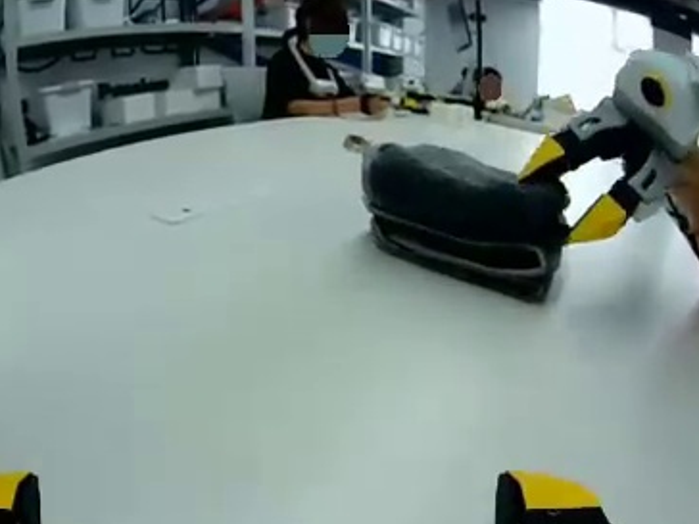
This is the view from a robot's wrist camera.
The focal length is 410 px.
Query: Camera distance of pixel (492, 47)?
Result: 505.0 cm
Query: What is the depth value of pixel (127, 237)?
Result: 34.6 cm
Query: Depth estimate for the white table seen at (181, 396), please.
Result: 17.4 cm
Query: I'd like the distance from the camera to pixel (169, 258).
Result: 30.7 cm
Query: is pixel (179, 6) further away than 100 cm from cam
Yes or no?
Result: Yes
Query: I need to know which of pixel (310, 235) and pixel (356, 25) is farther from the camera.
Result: Pixel (356, 25)
